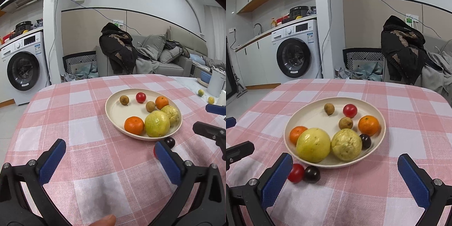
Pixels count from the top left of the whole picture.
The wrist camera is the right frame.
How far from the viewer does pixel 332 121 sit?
282 mm

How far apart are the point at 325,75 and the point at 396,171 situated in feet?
4.317

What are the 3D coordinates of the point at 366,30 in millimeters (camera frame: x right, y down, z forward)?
(344, -1095, 1387)

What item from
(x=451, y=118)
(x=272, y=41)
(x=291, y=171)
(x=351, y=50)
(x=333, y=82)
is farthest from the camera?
(x=351, y=50)

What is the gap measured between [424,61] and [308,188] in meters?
1.094

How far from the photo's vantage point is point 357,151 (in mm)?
172

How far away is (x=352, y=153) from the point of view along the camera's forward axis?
169mm

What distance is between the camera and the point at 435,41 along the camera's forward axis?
3.459 ft

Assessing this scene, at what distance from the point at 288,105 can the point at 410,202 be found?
388mm

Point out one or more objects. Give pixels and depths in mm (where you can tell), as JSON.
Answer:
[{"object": "washing machine", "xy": [296, 49]}, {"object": "cream plate", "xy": [306, 117], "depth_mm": 295}, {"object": "red cherry tomato", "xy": [350, 110], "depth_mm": 273}, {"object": "dark cherry tomato", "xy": [365, 141], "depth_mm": 200}]

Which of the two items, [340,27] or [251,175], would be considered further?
[340,27]

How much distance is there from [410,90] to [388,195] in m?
0.371

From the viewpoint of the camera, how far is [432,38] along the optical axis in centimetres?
105.2

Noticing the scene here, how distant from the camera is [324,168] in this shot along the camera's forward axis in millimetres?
190

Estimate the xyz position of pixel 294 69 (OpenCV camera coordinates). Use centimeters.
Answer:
(-52.3, -51.4, 136.2)

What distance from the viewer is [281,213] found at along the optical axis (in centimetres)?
12.5

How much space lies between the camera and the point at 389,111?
302 millimetres

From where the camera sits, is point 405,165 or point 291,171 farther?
point 291,171
